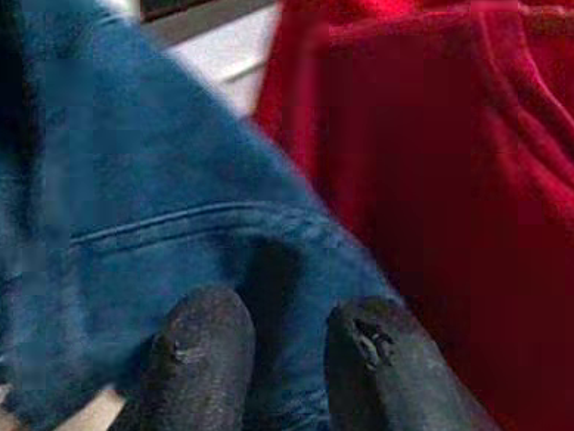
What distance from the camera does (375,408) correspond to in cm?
6.9

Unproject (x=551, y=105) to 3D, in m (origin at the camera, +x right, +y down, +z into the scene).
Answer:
(0.104, -0.043, 0.252)

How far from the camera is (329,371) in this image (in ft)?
0.300

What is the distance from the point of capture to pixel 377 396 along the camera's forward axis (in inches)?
2.73

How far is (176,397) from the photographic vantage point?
0.212 ft

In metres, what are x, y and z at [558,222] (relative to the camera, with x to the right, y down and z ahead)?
(0.106, 0.003, 0.246)

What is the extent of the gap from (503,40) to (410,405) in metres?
0.219

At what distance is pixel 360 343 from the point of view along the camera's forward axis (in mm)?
77

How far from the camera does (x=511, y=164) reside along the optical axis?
0.834 ft

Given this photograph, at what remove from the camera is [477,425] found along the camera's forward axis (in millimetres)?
64

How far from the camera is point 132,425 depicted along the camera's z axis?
0.064 metres

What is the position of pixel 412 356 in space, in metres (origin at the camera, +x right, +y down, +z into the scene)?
(0.015, 0.017, 0.073)

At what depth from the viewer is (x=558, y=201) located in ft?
0.812
